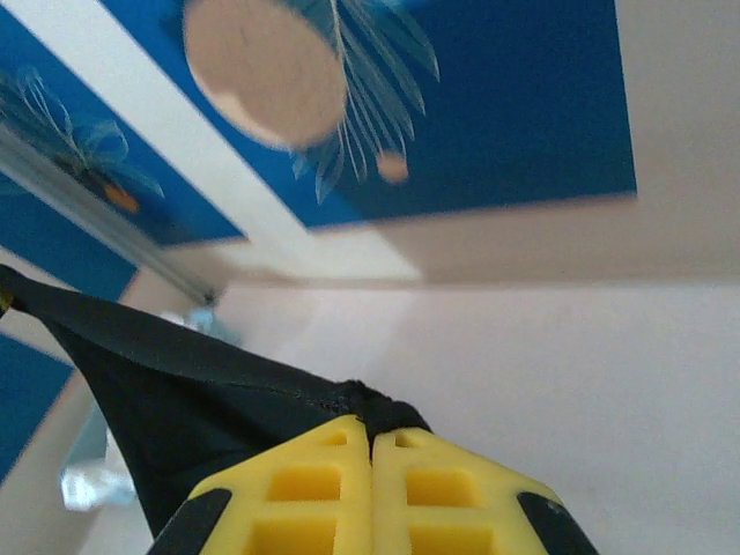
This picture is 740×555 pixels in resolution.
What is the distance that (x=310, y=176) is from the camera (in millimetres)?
552

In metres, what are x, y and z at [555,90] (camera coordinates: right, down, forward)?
(0.152, -0.151, 0.365)

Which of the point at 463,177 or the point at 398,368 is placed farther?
the point at 398,368

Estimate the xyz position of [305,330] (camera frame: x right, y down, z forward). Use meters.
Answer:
(-0.100, 0.085, 0.735)

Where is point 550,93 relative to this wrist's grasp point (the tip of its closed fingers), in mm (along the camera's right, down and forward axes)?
(148, -184, 274)

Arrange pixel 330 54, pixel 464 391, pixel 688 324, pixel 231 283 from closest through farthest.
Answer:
1. pixel 330 54
2. pixel 688 324
3. pixel 464 391
4. pixel 231 283

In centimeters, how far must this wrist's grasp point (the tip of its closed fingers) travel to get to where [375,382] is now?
52.9

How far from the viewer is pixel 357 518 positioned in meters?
0.058

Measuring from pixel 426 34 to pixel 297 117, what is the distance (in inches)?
6.70

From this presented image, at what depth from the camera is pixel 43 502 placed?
71.7 centimetres

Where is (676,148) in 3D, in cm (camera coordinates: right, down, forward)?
(25.7, -10.7, 37.4)

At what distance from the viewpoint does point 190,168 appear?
2.020ft

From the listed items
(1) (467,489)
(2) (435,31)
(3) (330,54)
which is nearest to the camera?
(1) (467,489)

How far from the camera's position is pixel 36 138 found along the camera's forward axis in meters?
0.667

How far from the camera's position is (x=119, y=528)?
2.247 feet

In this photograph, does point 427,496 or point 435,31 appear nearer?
point 427,496

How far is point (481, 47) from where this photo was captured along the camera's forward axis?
1.162 feet

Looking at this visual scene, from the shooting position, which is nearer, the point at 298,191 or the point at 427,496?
the point at 427,496

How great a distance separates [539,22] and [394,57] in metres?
0.117

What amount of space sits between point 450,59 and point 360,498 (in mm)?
379

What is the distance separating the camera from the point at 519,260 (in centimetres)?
56.3

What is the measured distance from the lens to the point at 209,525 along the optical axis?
0.184 feet

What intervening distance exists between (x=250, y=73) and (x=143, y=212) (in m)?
0.422

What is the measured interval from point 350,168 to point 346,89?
104 millimetres

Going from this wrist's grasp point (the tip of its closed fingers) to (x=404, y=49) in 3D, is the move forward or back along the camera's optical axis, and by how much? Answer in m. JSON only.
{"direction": "forward", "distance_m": 0.281}

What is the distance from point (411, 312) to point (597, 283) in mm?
242

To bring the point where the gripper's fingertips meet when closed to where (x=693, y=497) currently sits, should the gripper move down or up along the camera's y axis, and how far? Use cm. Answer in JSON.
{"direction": "down", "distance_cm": 15.4}
